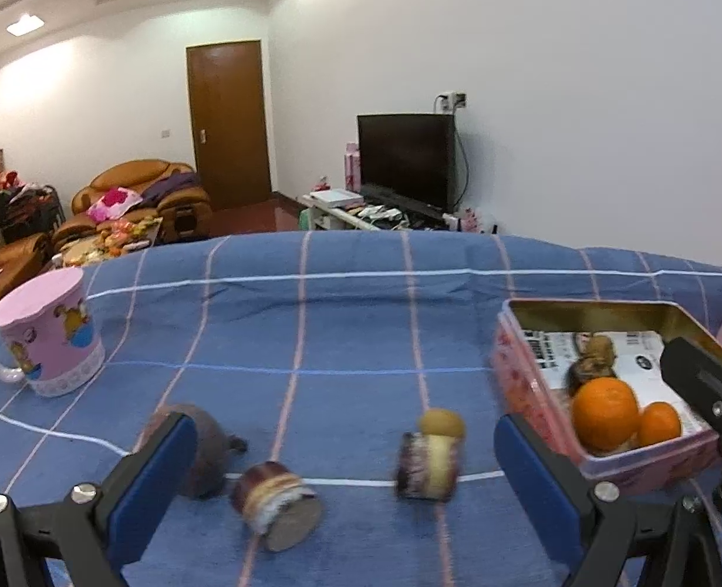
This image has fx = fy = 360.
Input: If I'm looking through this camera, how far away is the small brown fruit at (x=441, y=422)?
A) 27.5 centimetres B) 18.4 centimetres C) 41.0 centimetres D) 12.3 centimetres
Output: B
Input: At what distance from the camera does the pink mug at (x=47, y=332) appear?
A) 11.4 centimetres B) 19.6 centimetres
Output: B
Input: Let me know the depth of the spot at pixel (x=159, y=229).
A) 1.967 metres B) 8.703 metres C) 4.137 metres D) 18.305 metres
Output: A
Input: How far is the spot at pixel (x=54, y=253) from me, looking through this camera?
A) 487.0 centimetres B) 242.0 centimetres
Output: B
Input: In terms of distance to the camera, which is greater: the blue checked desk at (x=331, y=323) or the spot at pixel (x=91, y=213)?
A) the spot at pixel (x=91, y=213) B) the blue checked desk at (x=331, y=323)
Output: A
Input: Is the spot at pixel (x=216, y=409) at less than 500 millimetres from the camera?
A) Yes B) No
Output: A
